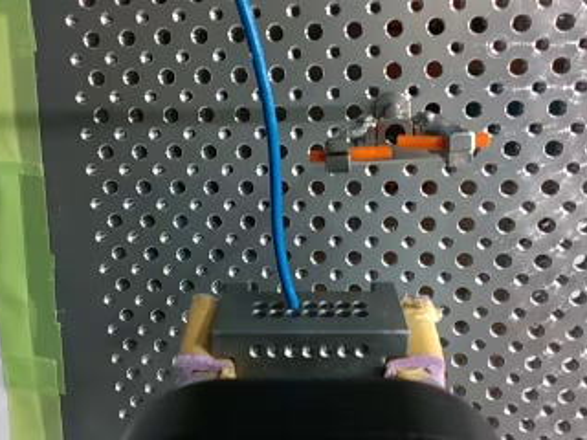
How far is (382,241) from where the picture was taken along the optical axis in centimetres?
30.3

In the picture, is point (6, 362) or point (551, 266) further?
point (6, 362)

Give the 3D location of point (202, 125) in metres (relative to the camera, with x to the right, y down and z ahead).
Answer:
(-0.049, -0.051, 0.301)

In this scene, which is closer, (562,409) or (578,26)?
(578,26)

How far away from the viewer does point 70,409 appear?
36.4cm

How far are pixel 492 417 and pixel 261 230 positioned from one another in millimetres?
176

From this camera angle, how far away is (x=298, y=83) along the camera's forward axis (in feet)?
0.931

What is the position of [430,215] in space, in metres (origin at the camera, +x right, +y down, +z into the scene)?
(0.073, -0.002, 0.295)

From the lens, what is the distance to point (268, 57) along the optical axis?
0.929 ft

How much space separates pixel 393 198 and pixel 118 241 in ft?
0.529

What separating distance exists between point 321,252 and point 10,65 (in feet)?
0.652

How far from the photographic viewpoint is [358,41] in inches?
10.71

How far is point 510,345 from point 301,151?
161 mm

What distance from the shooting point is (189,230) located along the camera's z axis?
0.318 m

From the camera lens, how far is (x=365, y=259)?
12.09 inches

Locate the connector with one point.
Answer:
[305,329]

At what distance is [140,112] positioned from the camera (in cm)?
30.9
